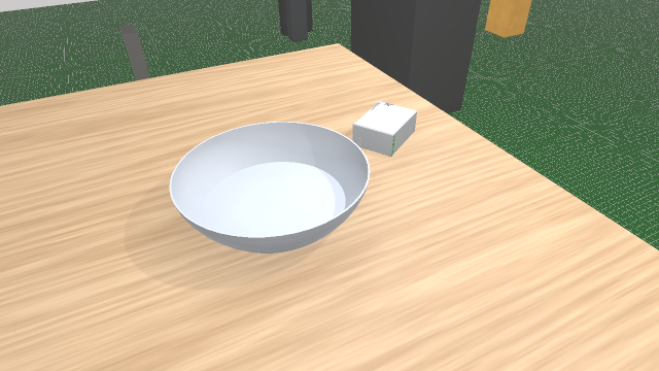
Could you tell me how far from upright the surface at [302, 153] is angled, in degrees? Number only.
37
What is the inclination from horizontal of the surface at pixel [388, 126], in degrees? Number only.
0
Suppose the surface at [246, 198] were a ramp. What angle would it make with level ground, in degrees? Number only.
0
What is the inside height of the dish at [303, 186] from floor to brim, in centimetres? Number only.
2.8
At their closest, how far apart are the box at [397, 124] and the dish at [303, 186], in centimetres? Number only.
4.0
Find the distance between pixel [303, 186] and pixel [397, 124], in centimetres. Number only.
10.4
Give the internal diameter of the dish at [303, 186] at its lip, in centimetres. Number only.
13.2
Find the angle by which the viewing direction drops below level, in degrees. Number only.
37
